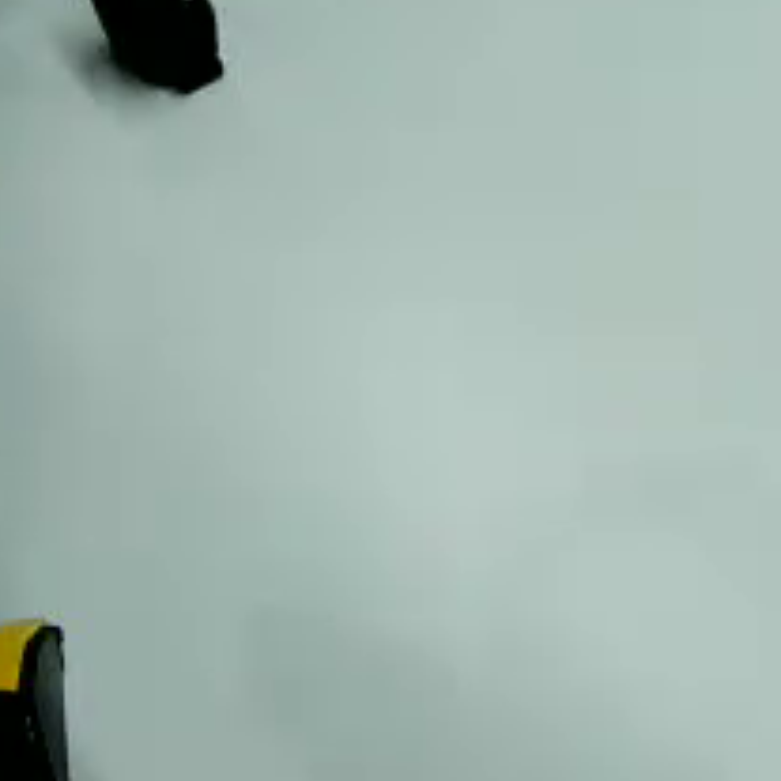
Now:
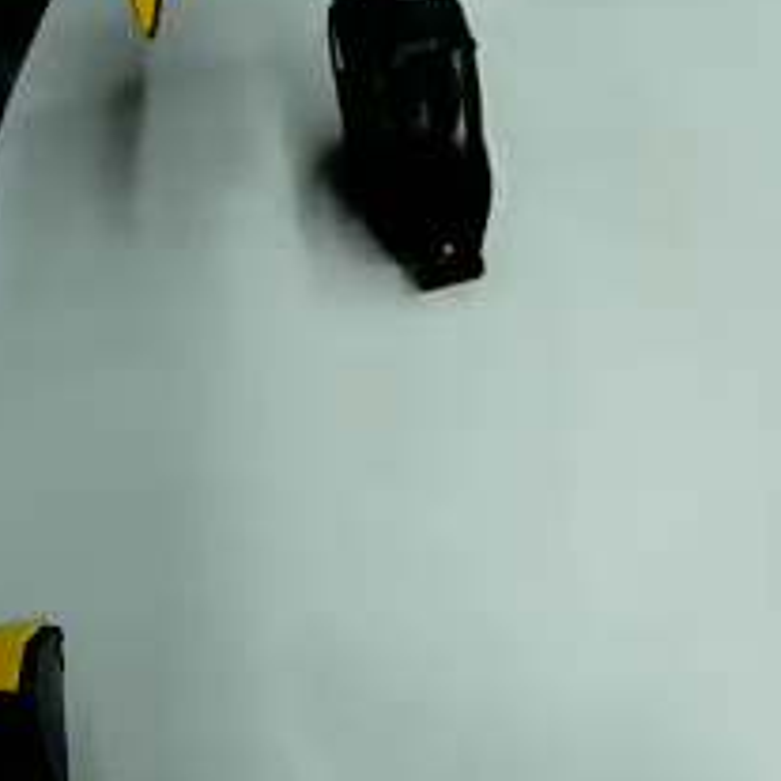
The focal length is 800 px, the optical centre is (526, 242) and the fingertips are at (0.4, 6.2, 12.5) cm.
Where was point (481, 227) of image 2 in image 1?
[215, 46]
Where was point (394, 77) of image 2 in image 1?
out of view
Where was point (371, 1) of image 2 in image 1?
out of view
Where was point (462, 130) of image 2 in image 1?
out of view
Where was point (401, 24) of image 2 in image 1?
out of view
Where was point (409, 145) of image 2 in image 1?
[153, 5]
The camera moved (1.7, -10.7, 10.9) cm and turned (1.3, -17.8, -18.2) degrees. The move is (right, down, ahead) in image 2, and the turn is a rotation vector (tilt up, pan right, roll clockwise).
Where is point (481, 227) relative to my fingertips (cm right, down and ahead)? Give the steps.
Match in image 1: (215, 46)
Lens distortion: too large to triangulate
Depth ~ 27.6 cm
Right of the camera = (x - centre x) * depth / focal length = (481 - 526) * 27.6 / 800 = -1.6 cm
Down from the camera = (y - centre y) * depth / focal length = (227 - 242) * 27.6 / 800 = -0.5 cm
From the fingertips = (right, down, depth) - fingertips = (-1.6, -0.5, 27.6) - (0.4, 6.2, 12.5) = (-2.0, -6.7, 15.1) cm
Between the fingers? no
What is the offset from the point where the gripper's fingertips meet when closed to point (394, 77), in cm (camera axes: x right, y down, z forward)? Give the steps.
Match in image 1: out of view, so can't triangulate
Depth ~ 26.2 cm
Right of the camera ~ -4.4 cm
Down from the camera ~ -5.6 cm
From the fingertips = (right, down, depth) - fingertips = (-4.4, -5.6, 26.2) - (0.4, 6.2, 12.5) = (-4.8, -11.8, 13.7) cm
Between the fingers? no
